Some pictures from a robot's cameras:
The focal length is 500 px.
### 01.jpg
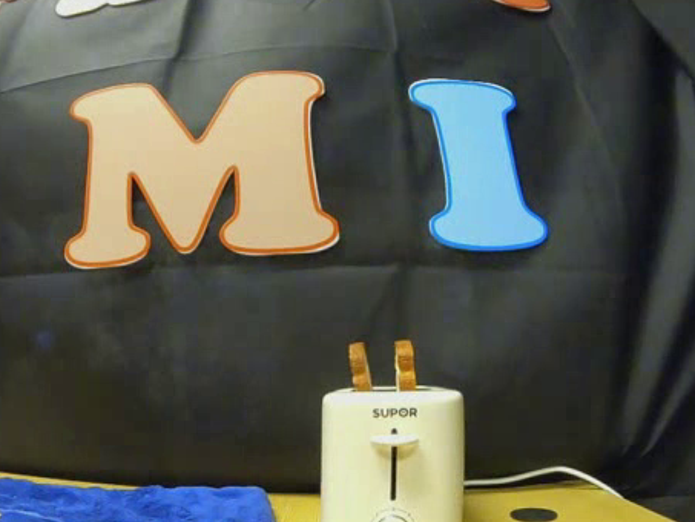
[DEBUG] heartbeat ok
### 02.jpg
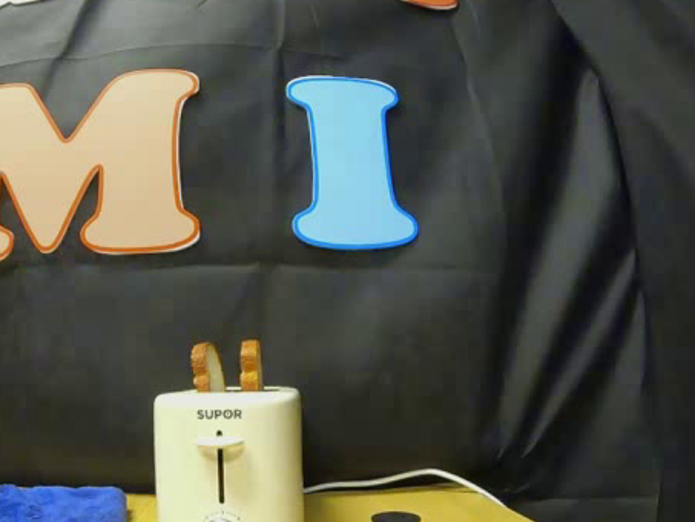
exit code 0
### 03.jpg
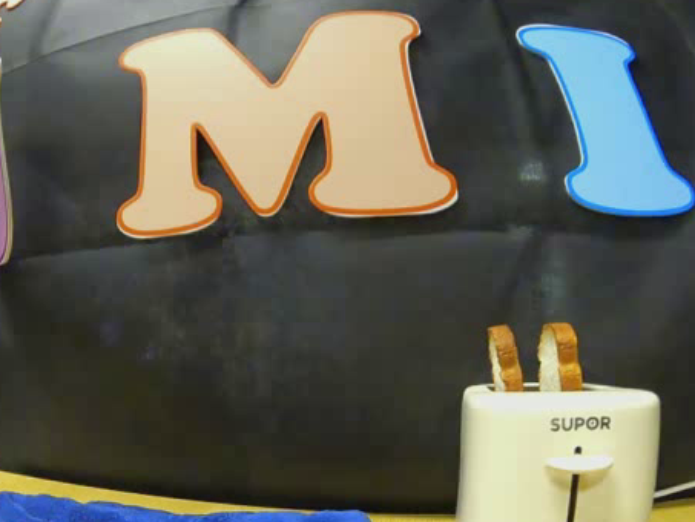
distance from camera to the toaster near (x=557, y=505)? The camera is 0.226 meters from the toaster near (x=557, y=505).
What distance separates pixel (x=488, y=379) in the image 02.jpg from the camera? Roughly 0.618 meters from the viewpoint.
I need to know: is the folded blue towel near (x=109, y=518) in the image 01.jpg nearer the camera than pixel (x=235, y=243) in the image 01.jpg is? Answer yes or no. Yes.
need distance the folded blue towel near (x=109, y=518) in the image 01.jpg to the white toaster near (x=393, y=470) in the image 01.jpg 0.281 meters
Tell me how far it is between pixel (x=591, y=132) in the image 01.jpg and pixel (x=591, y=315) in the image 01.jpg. It comes to 0.324 meters.
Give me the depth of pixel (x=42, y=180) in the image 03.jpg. Maybe 0.555 meters.
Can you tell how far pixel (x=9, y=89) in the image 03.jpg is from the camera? The depth is 0.603 meters.
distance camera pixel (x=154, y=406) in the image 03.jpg Looks like 0.507 meters.
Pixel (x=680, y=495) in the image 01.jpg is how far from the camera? 0.542 meters.
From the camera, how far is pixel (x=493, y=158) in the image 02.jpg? Estimated at 0.701 meters.
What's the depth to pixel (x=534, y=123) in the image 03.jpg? Around 0.510 meters.
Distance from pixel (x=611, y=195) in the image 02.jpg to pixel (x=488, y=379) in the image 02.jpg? Somewhere around 0.377 meters.
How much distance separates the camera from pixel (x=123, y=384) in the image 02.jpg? About 0.540 meters from the camera.
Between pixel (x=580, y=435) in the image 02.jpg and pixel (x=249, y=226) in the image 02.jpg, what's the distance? They're about 0.564 meters apart.
